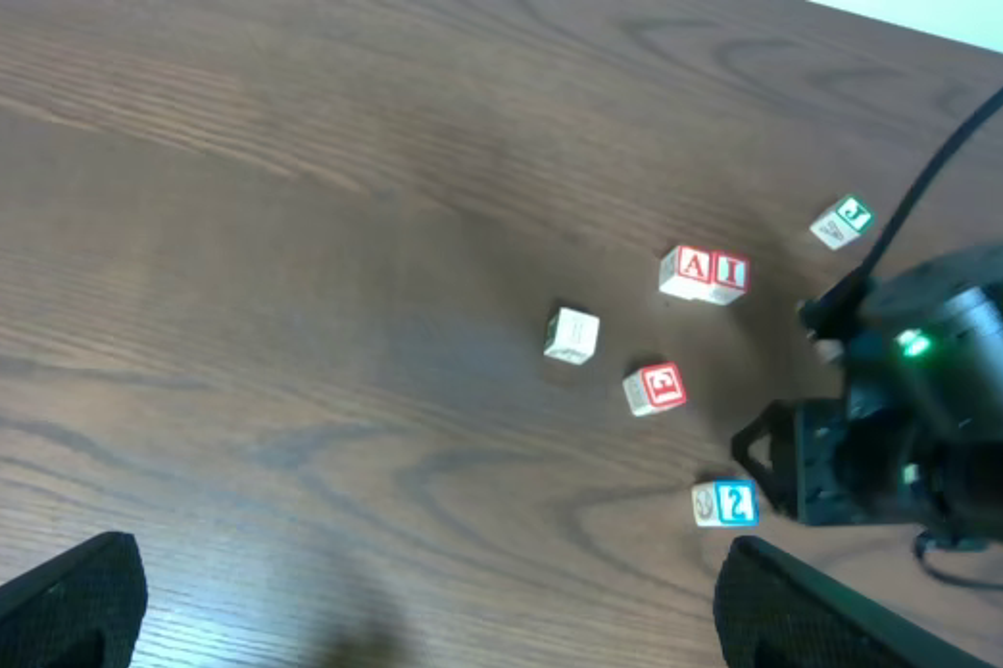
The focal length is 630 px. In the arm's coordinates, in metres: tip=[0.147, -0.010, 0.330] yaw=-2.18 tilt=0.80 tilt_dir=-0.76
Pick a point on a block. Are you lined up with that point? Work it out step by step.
Block: at (571, 325)
Where the gripper would land if lowered vertically: (345, 560)
Offset right in the picture ~ 0.156 m
Offset up in the picture ~ 0.164 m
Picture right, in the arm's axes = (cos(yaw), sin(yaw)) = (cos(-2.18), sin(-2.18)) = (-0.572, -0.820)
Picture up, in the arm's axes = (-sin(yaw), cos(yaw)) = (0.820, -0.572)
Move = offset right * picture right + offset up * picture up = 0.156 * (-0.572, -0.820) + 0.164 * (0.820, -0.572) = (0.045, -0.222) m
New position = tip + move = (0.147, -0.010) + (0.045, -0.222) = (0.192, -0.232) m
Length of the move = sqrt(0.045**2 + (-0.222)**2) = 0.227 m
Lined up (within 0.02 m)? 0.227 >= 0.02, so no
